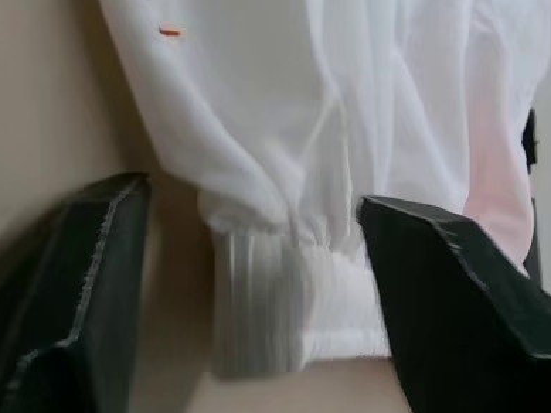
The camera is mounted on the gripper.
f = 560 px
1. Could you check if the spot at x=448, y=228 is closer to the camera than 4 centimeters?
no
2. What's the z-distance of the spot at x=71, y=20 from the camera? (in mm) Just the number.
85
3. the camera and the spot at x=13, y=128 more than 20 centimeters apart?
no
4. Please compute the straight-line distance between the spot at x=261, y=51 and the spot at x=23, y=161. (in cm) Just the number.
5.0
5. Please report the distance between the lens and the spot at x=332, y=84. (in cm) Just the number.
11.9
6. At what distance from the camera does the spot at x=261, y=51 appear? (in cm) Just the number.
10.8
